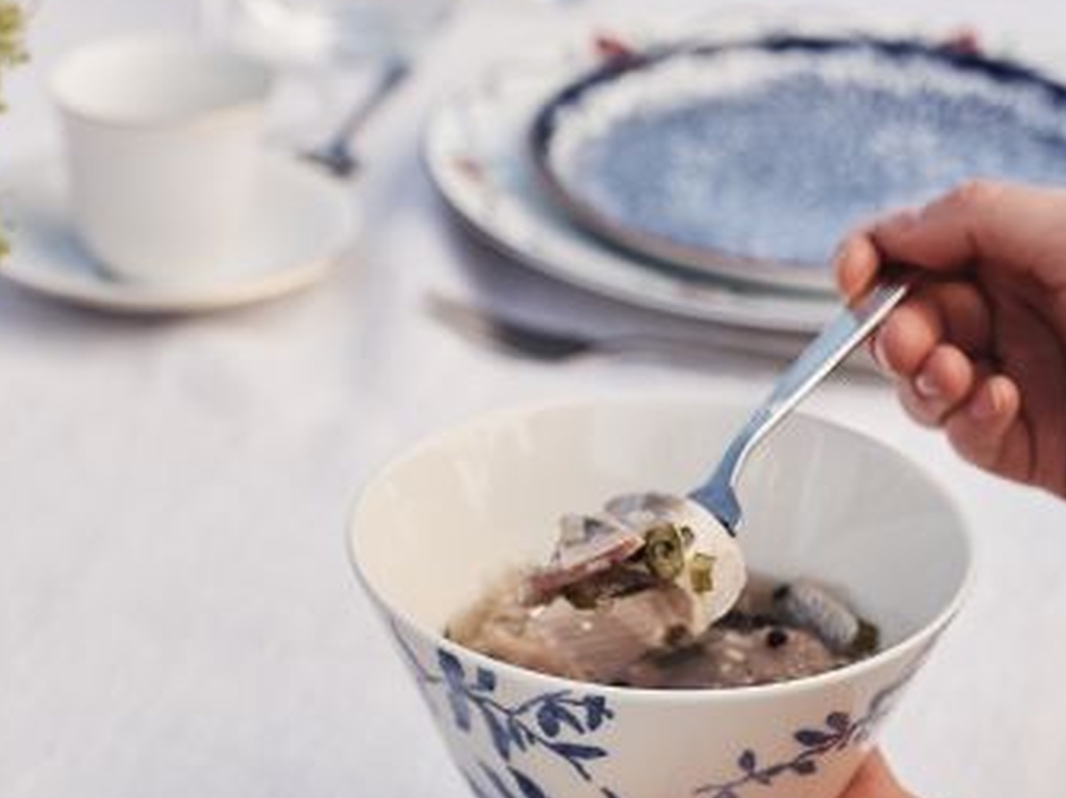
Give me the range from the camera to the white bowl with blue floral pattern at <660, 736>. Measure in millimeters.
1389 mm.
